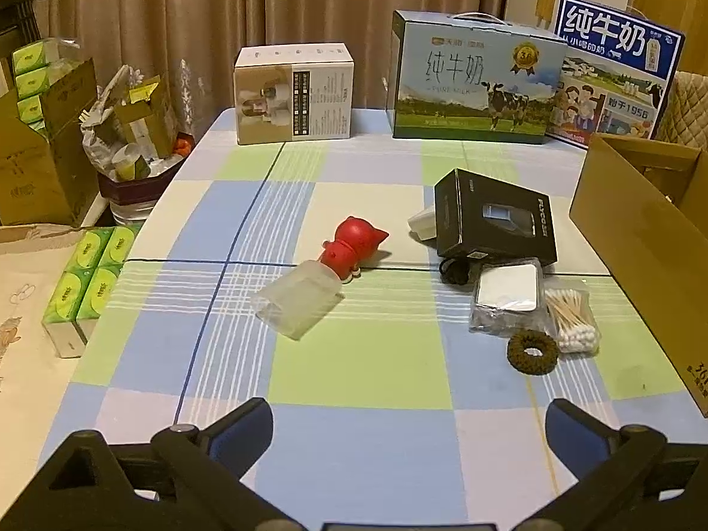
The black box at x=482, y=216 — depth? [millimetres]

I'd estimate 416 millimetres.

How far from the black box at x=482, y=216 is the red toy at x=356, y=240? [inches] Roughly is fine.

Somewhere around 5 inches.

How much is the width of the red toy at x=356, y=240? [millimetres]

About 41 millimetres.

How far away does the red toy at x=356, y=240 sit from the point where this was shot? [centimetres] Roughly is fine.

Roughly 44 centimetres.

